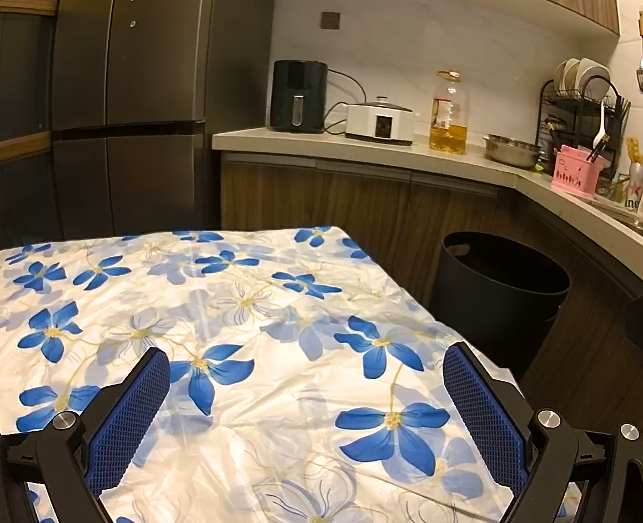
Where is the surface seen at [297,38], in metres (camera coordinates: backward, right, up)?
(-1.309, -0.101, 1.024)

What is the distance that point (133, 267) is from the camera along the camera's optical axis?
1.512 feet

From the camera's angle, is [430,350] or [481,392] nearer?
[481,392]

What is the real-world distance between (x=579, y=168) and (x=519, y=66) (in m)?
0.778

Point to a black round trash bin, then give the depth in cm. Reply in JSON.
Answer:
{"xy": [500, 292], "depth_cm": 38.2}

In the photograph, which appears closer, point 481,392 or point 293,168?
point 481,392

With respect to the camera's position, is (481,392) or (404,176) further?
(404,176)

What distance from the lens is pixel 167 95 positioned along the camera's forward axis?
83.8 cm

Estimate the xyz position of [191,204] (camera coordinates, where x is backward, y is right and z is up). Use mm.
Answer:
(-977, -397, 176)

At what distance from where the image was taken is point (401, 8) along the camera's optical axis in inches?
46.68

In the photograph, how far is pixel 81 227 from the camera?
3.544 feet

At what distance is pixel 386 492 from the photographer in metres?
0.220

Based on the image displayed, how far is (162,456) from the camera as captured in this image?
20.7 centimetres

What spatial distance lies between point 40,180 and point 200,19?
92.5 cm

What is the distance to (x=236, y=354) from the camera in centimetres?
33.0

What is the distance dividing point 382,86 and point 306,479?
1.495 m

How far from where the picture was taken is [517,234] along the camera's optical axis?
0.915 metres

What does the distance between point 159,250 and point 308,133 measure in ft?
2.939
